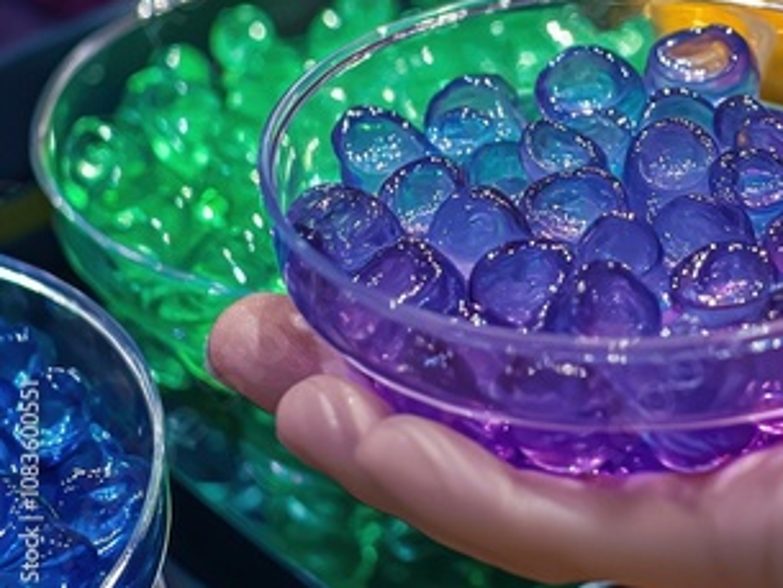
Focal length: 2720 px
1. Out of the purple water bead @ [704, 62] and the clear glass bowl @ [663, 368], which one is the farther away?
the purple water bead
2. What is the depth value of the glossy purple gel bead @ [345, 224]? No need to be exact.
42 cm
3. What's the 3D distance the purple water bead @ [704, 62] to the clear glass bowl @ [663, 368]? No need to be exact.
9 cm
